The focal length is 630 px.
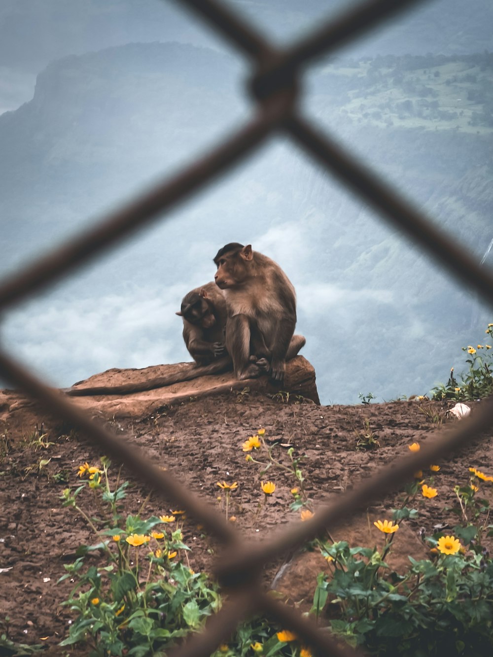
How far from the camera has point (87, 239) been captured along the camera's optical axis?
1.64 ft

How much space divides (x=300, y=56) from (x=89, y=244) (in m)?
0.22

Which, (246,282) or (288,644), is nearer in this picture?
(288,644)

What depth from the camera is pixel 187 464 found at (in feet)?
13.4

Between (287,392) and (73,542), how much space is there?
3.07 meters

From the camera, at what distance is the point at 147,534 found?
2.80 metres

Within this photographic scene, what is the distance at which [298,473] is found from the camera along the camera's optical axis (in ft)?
6.86

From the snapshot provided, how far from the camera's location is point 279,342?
591 centimetres

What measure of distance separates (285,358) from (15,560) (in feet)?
11.4

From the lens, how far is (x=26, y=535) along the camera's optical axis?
127 inches

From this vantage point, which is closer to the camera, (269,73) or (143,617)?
(269,73)

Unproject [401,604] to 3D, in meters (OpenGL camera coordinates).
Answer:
(0.45, -0.80, -1.82)

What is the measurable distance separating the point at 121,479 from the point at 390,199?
3.27 m

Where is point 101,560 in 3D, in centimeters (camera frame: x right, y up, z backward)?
(-65, -105, -285)

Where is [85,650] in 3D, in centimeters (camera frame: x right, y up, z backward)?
(-54, -108, -212)

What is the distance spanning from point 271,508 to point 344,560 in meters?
1.18

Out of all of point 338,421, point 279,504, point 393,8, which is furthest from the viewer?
point 338,421

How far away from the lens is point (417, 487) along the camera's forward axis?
193 cm

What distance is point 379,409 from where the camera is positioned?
16.5ft

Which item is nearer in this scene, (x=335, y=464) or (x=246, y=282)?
(x=335, y=464)

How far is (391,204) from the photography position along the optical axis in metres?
0.55

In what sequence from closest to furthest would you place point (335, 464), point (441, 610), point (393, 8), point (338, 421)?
1. point (393, 8)
2. point (441, 610)
3. point (335, 464)
4. point (338, 421)

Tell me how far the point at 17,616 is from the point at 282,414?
9.64 ft
